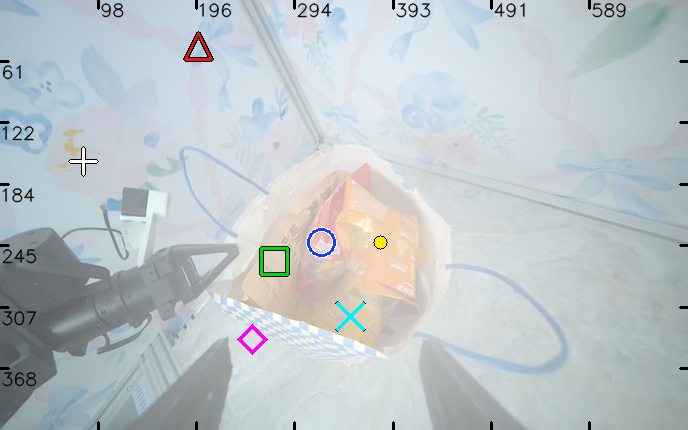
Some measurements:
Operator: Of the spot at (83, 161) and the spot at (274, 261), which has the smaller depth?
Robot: spot at (274, 261)
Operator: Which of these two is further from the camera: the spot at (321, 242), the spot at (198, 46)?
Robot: spot at (198, 46)
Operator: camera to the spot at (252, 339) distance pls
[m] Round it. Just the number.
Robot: 0.55
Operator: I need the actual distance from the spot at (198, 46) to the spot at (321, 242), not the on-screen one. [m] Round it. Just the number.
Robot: 0.50
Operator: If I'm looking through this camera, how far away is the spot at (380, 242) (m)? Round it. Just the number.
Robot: 0.29
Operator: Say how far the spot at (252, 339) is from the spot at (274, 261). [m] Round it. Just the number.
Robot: 0.33
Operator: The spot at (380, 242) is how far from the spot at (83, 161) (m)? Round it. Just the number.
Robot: 0.54
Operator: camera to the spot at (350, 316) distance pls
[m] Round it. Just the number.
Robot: 0.32
